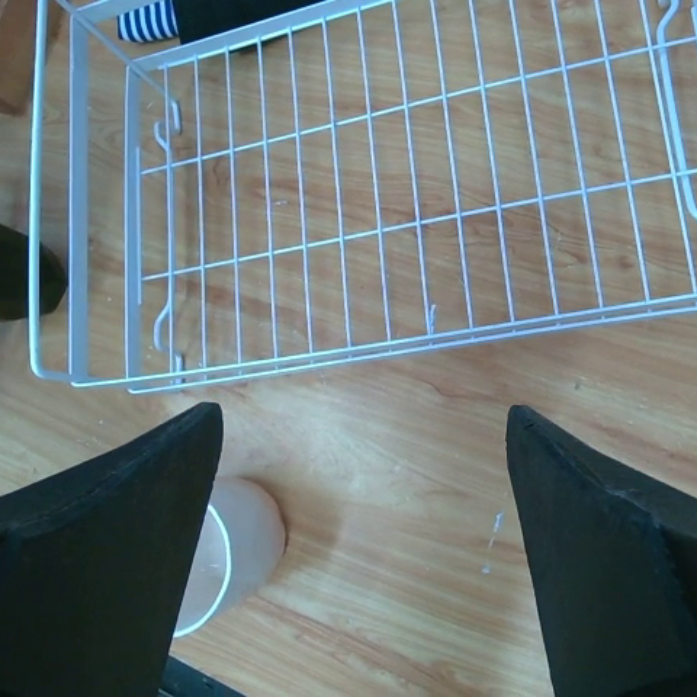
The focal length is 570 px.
The dish rack at (356, 180) lies to the gripper's left.
Projected onto the approach axis, the distance from the fingertips to the dish rack at (356, 180) comes to 12 inches.
